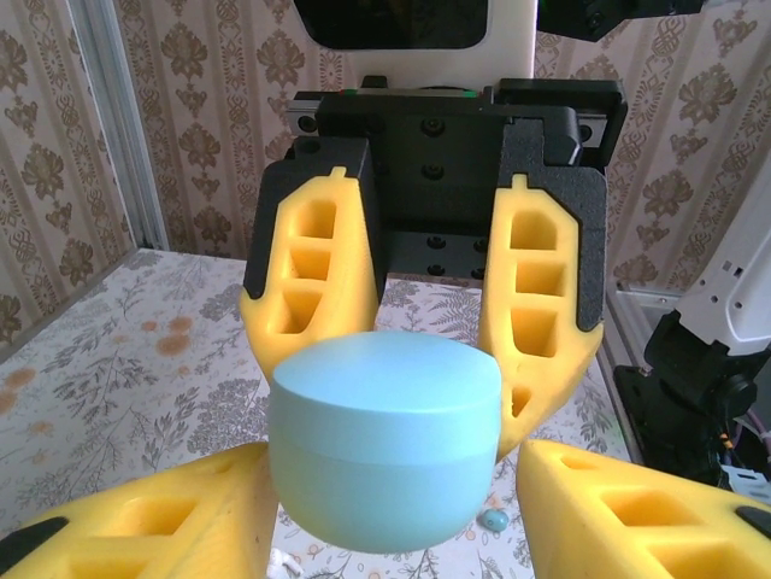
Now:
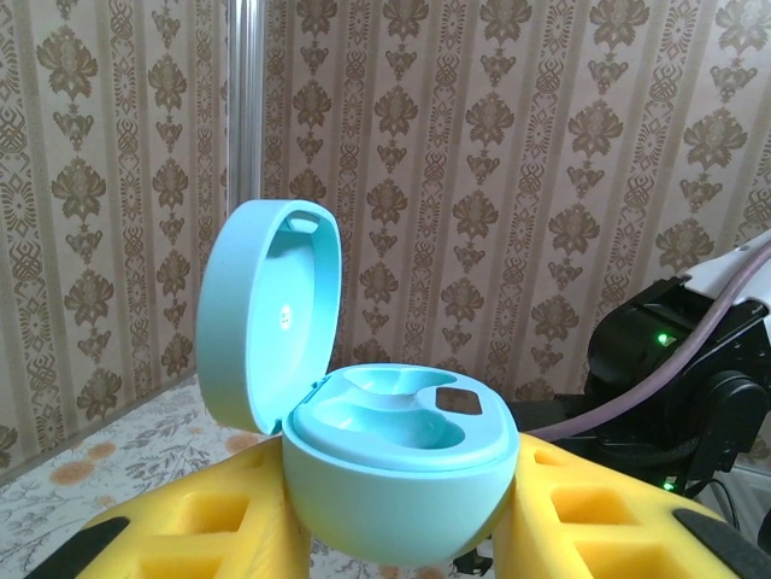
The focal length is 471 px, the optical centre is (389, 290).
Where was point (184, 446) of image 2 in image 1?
[112, 358]
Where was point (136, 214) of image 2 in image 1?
out of view
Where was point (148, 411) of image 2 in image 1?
[62, 328]
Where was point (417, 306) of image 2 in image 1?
hidden
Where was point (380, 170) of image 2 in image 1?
[266, 20]
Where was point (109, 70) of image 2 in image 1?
out of view
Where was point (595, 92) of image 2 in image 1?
out of view
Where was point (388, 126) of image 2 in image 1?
out of view
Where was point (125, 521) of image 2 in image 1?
on the gripper
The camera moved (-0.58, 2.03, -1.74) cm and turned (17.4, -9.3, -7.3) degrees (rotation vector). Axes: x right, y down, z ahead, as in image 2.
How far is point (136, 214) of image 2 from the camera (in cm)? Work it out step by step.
Match in image 1: out of view, so can't triangulate
Depth ≈ 63.1 cm
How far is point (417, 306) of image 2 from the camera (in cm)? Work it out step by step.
Match in image 1: hidden, so can't triangulate
Depth ≈ 76.8 cm
